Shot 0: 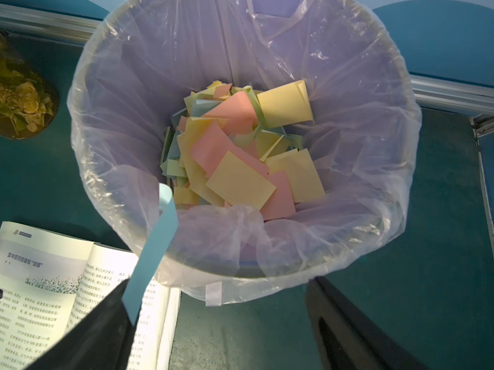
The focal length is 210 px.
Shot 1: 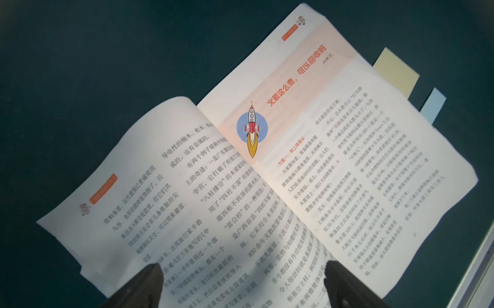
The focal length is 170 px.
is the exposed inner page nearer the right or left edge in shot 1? right
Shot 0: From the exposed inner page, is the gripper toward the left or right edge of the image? right
